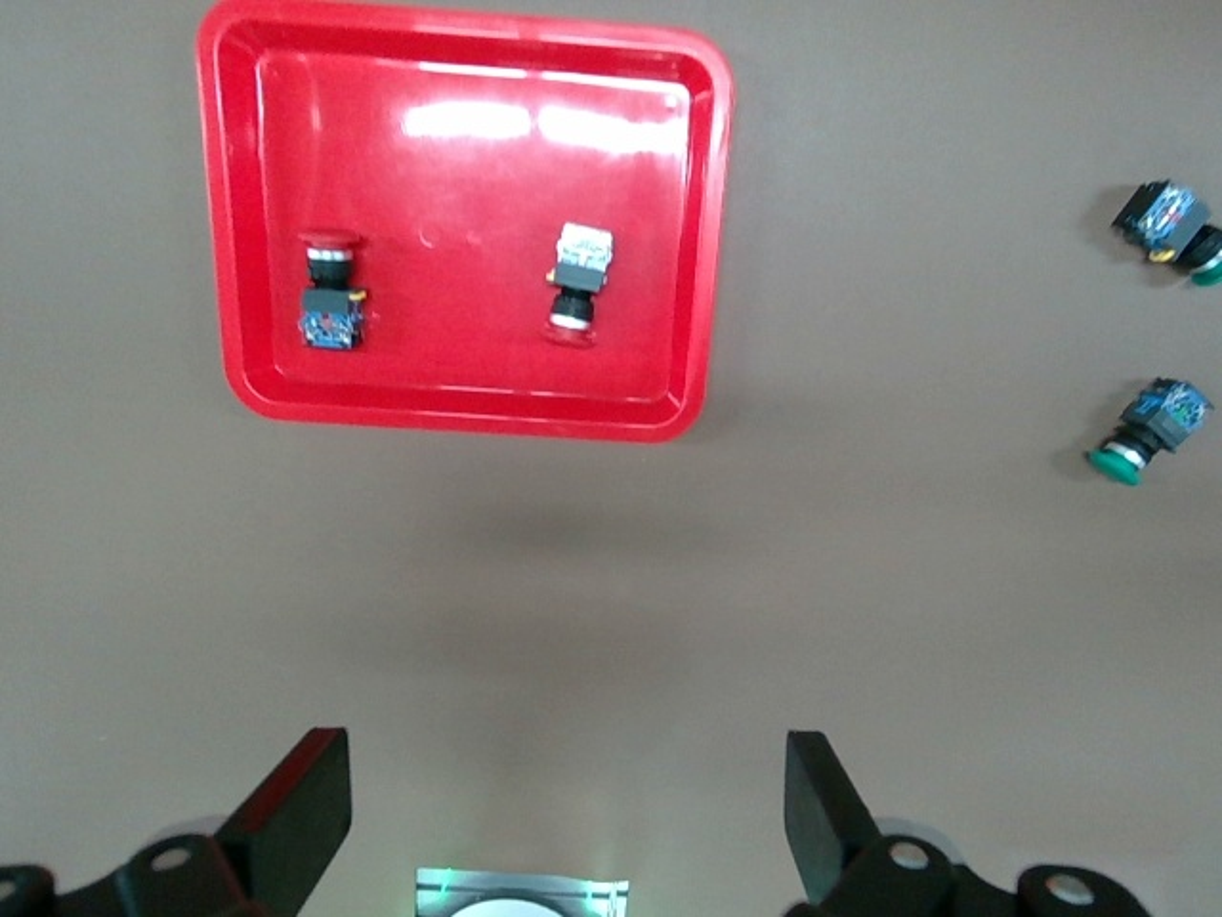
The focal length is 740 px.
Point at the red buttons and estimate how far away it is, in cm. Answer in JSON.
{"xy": [333, 297], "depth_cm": 49.3}
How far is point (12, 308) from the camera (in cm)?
52.1
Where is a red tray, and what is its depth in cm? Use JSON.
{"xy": [457, 409], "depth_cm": 52.6}
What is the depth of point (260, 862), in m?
0.114
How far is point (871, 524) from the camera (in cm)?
57.9
